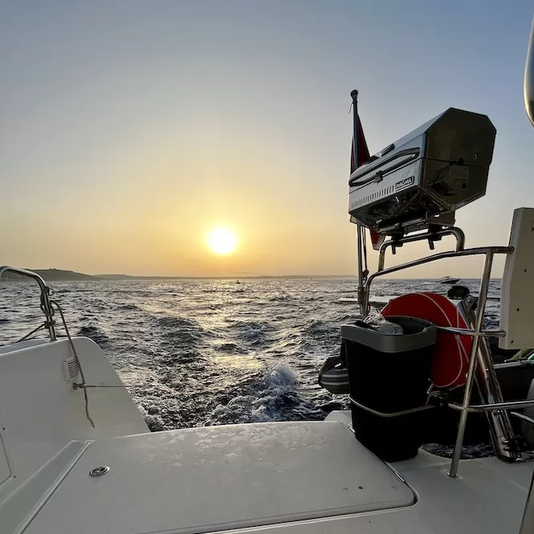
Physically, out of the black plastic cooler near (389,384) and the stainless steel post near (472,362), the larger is the stainless steel post.
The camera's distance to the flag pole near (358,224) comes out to 1.7 m.
